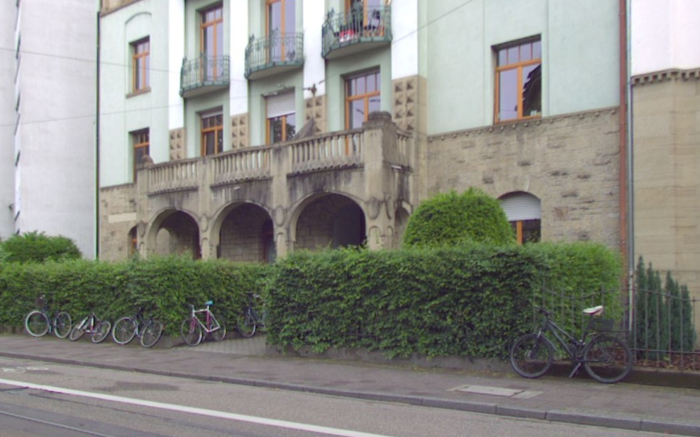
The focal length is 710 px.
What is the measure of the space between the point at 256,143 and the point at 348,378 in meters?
12.9

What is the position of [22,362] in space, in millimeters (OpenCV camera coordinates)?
(-6586, 2811, 13496)

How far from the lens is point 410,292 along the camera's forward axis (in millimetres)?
12367

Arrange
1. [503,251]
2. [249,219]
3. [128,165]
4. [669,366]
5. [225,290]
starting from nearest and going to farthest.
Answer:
1. [669,366]
2. [503,251]
3. [225,290]
4. [249,219]
5. [128,165]

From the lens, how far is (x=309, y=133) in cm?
2086

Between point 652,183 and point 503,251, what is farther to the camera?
point 652,183

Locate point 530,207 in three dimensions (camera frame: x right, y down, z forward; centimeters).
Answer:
(433, -24, 1779)

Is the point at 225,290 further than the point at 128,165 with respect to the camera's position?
No

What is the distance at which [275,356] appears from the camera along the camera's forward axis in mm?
13600

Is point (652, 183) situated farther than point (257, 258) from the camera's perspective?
No

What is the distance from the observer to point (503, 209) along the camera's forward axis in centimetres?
1377

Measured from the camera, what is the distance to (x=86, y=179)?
33418 mm

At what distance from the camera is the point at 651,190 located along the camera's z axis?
52.1 feet

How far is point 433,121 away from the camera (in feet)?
63.3

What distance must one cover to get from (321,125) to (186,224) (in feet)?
21.0

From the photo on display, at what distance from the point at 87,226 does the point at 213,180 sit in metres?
14.8

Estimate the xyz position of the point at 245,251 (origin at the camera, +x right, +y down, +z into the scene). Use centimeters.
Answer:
(-336, 104, 2228)

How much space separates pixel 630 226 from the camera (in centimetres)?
1616

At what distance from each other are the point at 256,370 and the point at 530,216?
886cm

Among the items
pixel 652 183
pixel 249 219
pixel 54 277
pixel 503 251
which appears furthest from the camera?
pixel 249 219

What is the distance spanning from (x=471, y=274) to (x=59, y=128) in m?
27.0

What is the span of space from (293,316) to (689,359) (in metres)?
6.81

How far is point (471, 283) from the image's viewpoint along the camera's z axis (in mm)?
11806
